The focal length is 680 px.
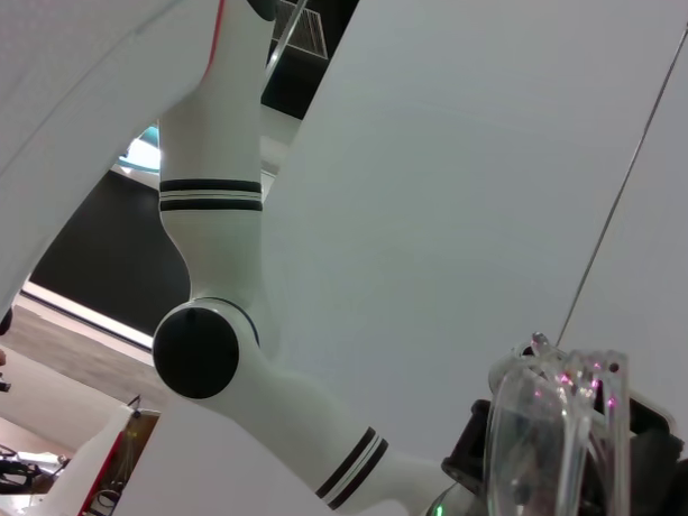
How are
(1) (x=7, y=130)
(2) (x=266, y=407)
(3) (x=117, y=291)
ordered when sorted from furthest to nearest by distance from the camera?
(3) (x=117, y=291) > (2) (x=266, y=407) > (1) (x=7, y=130)

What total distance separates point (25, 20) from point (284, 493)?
1.897 feet

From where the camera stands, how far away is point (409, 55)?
0.77 meters

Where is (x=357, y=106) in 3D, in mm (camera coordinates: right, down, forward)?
(15, -170, 761)

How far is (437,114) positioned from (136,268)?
3.26 m

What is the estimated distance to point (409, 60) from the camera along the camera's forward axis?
30.15 inches

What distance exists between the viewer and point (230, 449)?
71.1cm

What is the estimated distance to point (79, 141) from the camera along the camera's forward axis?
0.27 meters

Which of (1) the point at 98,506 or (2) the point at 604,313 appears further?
(1) the point at 98,506

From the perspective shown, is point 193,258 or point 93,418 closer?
point 193,258

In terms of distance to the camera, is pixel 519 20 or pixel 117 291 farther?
pixel 117 291

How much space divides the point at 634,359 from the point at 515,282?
138 mm

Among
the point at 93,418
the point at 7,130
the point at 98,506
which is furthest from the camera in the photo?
the point at 93,418

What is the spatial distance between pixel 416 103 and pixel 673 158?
0.901ft

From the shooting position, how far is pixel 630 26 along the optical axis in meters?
0.74

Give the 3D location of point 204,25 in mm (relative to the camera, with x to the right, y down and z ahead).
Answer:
(-68, -113, 334)

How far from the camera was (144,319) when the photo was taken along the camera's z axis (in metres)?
3.71

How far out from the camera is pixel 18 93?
22.6 centimetres

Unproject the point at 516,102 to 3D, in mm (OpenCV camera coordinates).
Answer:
(188, -169, 743)

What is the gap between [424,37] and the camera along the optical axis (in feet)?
2.52

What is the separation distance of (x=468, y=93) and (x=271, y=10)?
0.37 meters

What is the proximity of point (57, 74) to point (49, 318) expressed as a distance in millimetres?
3814

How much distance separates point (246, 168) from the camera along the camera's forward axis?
0.46 metres
